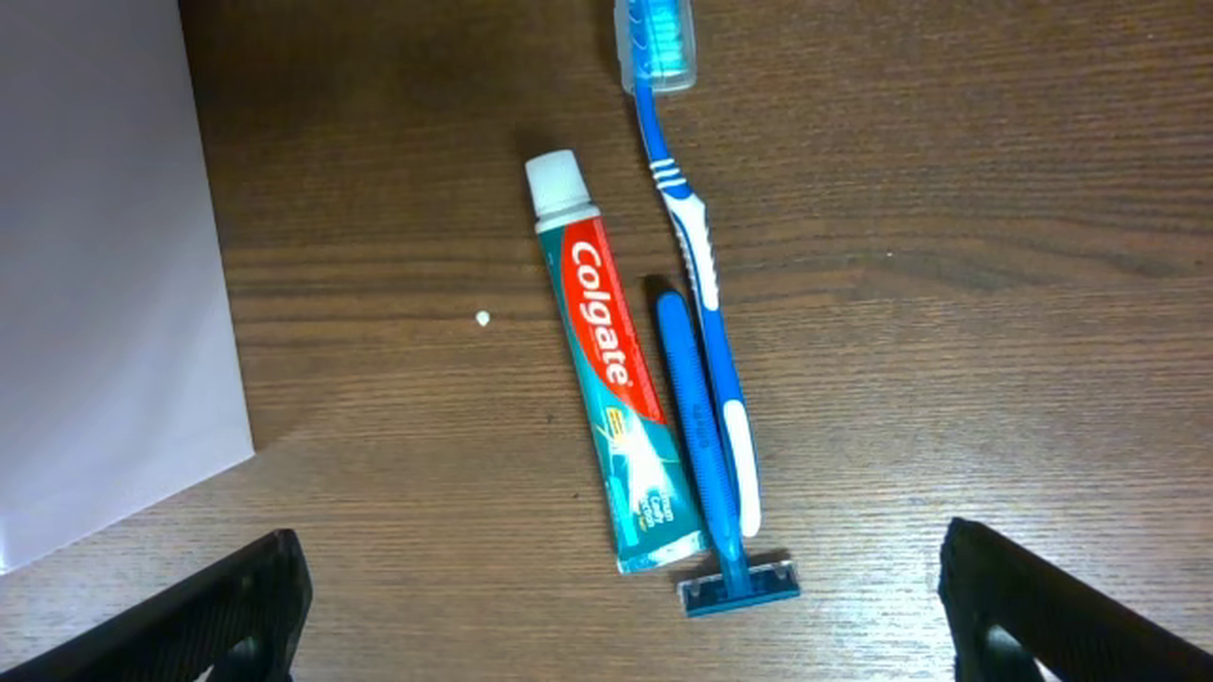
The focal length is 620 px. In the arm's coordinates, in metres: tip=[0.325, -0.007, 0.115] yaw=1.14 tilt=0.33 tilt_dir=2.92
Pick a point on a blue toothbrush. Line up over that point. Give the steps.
Blue toothbrush: at (685, 209)
Spot straight below the gripper: (627, 411)
Error right in the picture ≈ 0.018 m
Error up in the picture ≈ 0.066 m
Picture right, in the arm's axes = (cos(yaw), sin(yaw)) = (cos(1.14), sin(1.14)) = (0.418, 0.909)
Picture up, in the arm's axes = (-sin(yaw), cos(yaw)) = (-0.909, 0.418)
Move = error right × picture right + error up × picture up = 0.018 × (0.418, 0.909) + 0.066 × (-0.909, 0.418) = (-0.052, 0.044) m
Target = tip + move = (0.325, -0.007) + (-0.052, 0.044) = (0.273, 0.037) m
Distance to move = √((-0.052)² + 0.044²) = 0.068 m
Lined up already (within 0.02 m)? 0.068 ≥ 0.02, so no
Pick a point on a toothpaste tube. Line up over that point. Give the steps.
Toothpaste tube: at (607, 379)
Spot straight below the gripper: (627, 411)
Error right in the picture ≈ -0.006 m
Error up in the picture ≈ 0.011 m
Picture right, in the arm's axes = (cos(yaw), sin(yaw)) = (cos(1.14), sin(1.14)) = (0.418, 0.909)
Picture up, in the arm's axes = (-sin(yaw), cos(yaw)) = (-0.909, 0.418)
Move = error right × picture right + error up × picture up = -0.006 × (0.418, 0.909) + 0.011 × (-0.909, 0.418) = (-0.013, -0.001) m
Target = tip + move = (0.325, -0.007) + (-0.013, -0.001) = (0.312, -0.008) m
Distance to move = √((-0.013)² + (-0.001)²) = 0.013 m
Lined up already (within 0.02 m)? 0.013 < 0.02, so yes
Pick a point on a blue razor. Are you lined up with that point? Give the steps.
Blue razor: at (702, 472)
Spot straight below the gripper: (627, 411)
Error right in the picture ≈ 0.025 m
Error up in the picture ≈ -0.021 m
Picture right, in the arm's axes = (cos(yaw), sin(yaw)) = (cos(1.14), sin(1.14)) = (0.418, 0.909)
Picture up, in the arm's axes = (-sin(yaw), cos(yaw)) = (-0.909, 0.418)
Move = error right × picture right + error up × picture up = 0.025 × (0.418, 0.909) + (-0.021) × (-0.909, 0.418) = (0.030, 0.014) m
Target = tip + move = (0.325, -0.007) + (0.030, 0.014) = (0.355, 0.007) m
Distance to move = √(0.030² + 0.014²) = 0.033 m
Lined up (within 0.02 m)? 0.033 ≥ 0.02, so no
